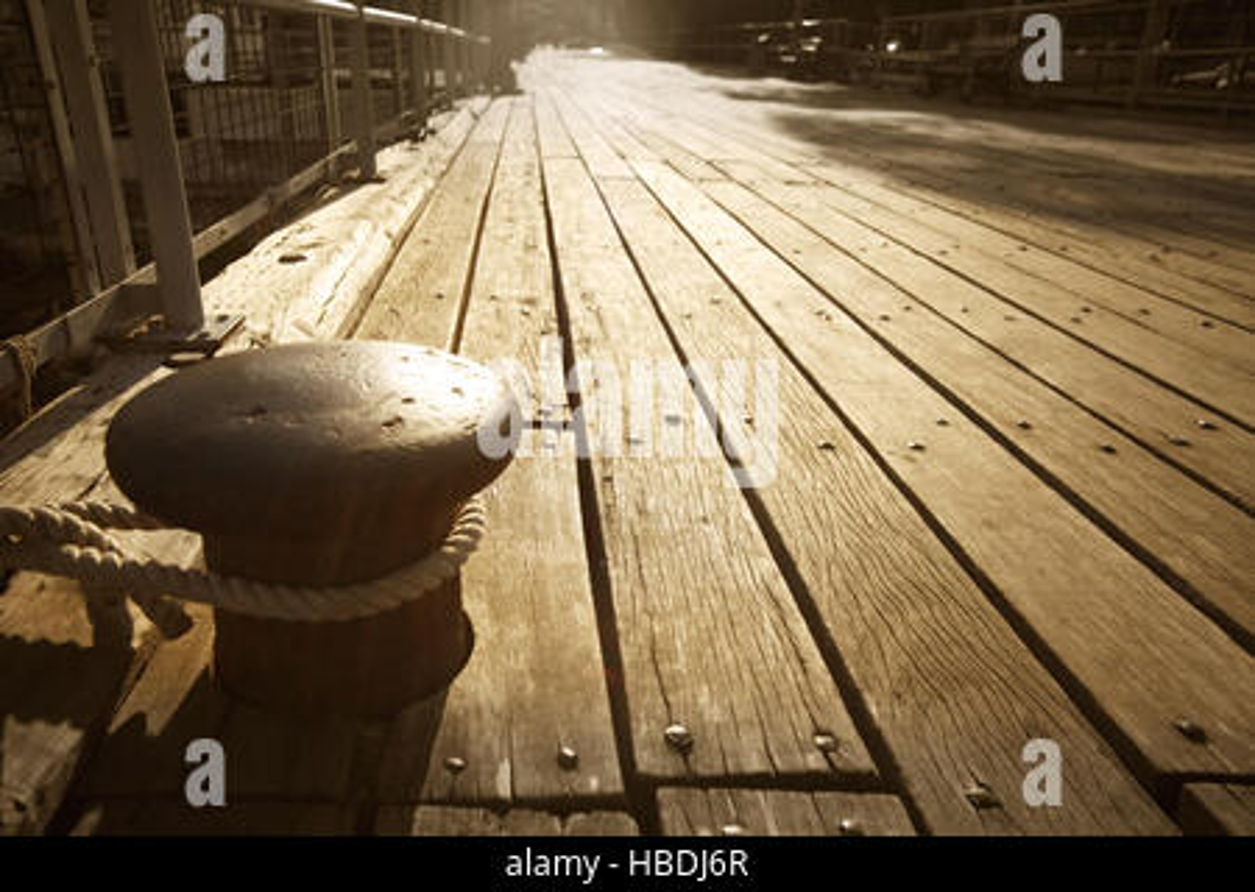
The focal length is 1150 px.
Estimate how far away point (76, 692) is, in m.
1.013
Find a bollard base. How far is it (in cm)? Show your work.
Position in the image: (347, 659)
Edges: (216, 673), (472, 645)
Size in pixels = sqrt((472 - 216)**2 + (673 - 645)**2) = 258 px
Actual size ~ 22.8 cm
Depth = focal length * actual size / size in pixels = 1150 * 22.8 / 258 = 101.6 cm
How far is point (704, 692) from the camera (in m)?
1.071
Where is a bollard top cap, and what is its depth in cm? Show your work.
Position in the image: (313, 441)
Edges: (107, 458), (517, 425)
Size in pixels = sqrt((517 - 107)**2 + (458 - 425)**2) = 411 px
Actual size ~ 34.0 cm
Depth = focal length * actual size / size in pixels = 1150 * 34.0 / 411 = 95.1 cm
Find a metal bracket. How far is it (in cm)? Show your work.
Position in the image: (174, 338)
Edges: (101, 341), (241, 324)
Size in pixels = sqrt((241 - 101)**2 + (341 - 324)**2) = 141 px
Actual size ~ 20.8 cm
Depth = focal length * actual size / size in pixels = 1150 * 20.8 / 141 = 169.6 cm
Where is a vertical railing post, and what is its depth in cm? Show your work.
Position in the image: (330, 85)
Edges: (324, 18), (333, 174)
Size in pixels = sqrt((333 - 324)**2 + (174 - 18)**2) = 156 px
Actual size ~ 46.2 cm
Depth = focal length * actual size / size in pixels = 1150 * 46.2 / 156 = 340.6 cm
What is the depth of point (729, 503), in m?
1.375
